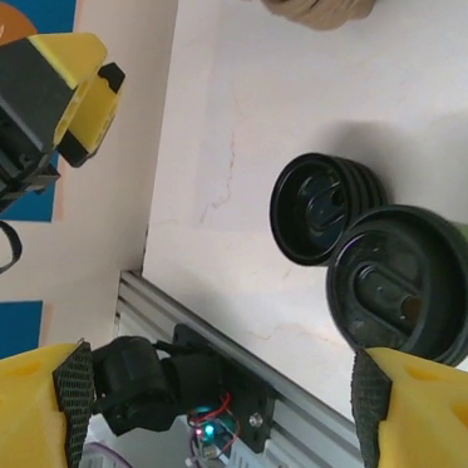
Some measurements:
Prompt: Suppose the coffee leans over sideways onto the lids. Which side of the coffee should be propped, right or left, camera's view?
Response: Left

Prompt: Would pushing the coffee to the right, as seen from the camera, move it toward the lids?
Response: No

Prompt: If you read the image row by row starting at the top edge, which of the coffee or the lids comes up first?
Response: The lids

